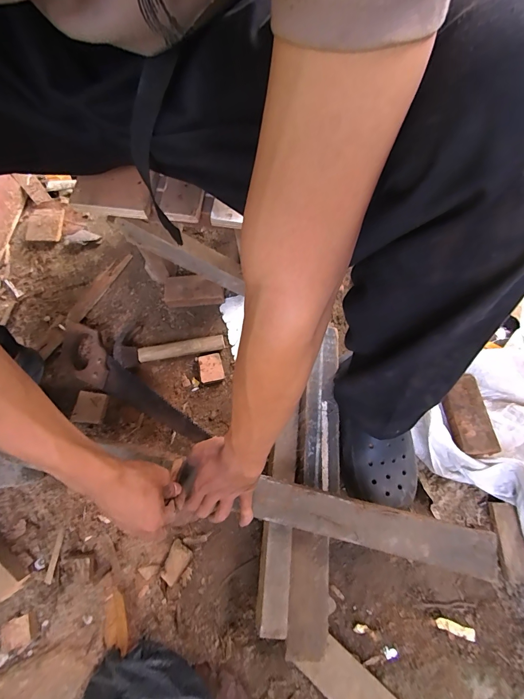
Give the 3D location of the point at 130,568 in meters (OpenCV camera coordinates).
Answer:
(-0.228, 0.378, 0.561)

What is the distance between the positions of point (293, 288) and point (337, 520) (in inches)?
14.61

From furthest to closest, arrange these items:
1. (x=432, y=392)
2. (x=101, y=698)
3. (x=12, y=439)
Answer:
(x=101, y=698) > (x=432, y=392) > (x=12, y=439)

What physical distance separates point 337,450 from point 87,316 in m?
0.574

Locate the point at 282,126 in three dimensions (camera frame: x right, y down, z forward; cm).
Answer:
(1.0, -11.4, 16.6)

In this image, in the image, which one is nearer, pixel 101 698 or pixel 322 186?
pixel 322 186

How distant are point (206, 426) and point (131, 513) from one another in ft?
0.906

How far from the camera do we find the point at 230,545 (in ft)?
1.807

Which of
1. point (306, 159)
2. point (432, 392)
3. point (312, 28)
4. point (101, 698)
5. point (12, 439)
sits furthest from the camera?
point (101, 698)

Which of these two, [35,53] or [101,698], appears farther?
[101,698]

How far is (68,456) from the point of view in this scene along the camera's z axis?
30.9 centimetres

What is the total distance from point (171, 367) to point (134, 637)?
0.450m

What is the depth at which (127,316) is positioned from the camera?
691 mm

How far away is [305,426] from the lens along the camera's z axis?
0.528 metres

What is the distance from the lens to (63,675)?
505mm

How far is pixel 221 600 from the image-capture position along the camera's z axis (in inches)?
20.77

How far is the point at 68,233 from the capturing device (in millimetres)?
761

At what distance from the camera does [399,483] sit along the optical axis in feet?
1.631

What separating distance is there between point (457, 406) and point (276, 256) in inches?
19.81

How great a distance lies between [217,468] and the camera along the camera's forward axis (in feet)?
1.351

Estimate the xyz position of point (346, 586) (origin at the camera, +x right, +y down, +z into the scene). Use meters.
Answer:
(0.136, 0.380, 0.521)

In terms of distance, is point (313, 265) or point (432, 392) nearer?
point (313, 265)

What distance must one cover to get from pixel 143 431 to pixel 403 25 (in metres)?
0.632
